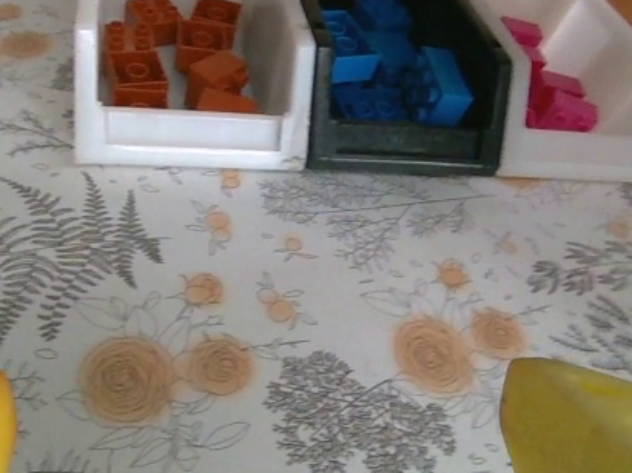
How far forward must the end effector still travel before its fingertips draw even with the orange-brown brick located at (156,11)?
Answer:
13.7 in.
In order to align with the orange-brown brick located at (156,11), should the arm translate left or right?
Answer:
Left, that's it.
